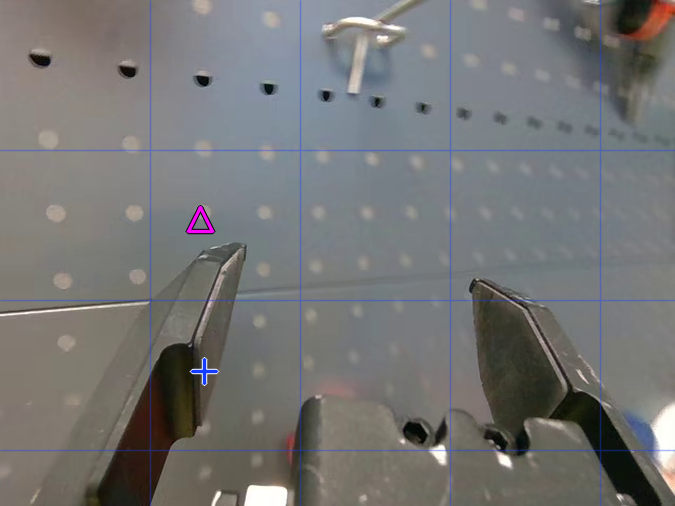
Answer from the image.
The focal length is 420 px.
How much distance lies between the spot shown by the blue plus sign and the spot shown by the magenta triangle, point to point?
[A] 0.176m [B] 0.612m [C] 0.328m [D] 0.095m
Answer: [D] 0.095m
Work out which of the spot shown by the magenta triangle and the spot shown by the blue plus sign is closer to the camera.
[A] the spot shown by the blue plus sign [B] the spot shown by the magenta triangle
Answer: [A] the spot shown by the blue plus sign
